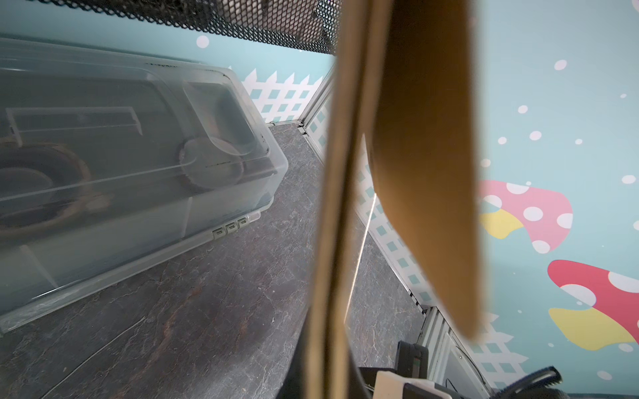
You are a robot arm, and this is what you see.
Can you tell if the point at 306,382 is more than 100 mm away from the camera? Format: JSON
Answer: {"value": false}
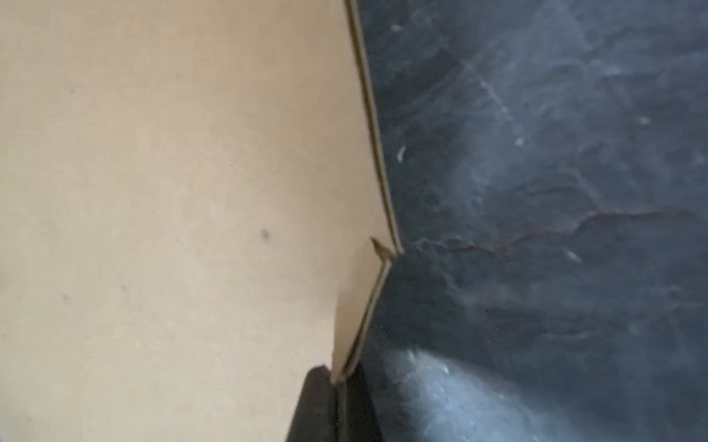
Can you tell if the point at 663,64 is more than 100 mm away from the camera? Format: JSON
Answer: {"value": false}
